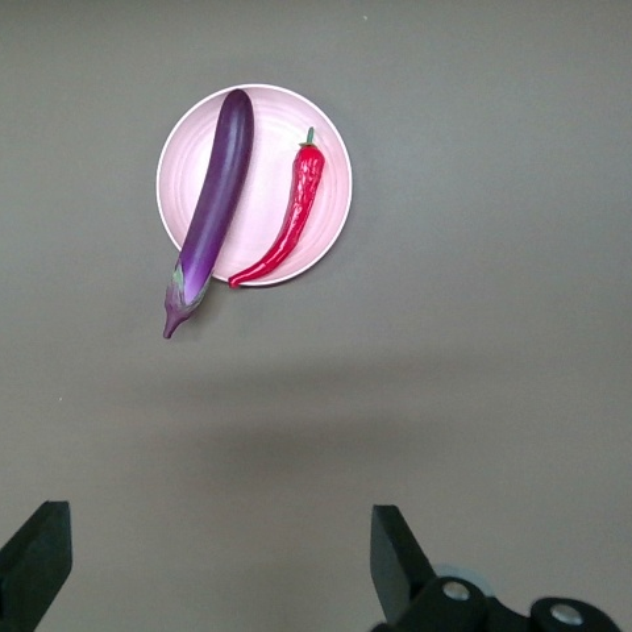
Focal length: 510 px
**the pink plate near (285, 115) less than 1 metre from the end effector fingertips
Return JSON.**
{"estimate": true}

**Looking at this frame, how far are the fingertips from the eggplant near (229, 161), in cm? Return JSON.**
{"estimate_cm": 39.3}

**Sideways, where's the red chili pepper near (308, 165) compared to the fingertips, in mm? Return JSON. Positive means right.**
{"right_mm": 62}

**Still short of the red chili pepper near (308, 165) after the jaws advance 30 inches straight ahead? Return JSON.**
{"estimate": false}

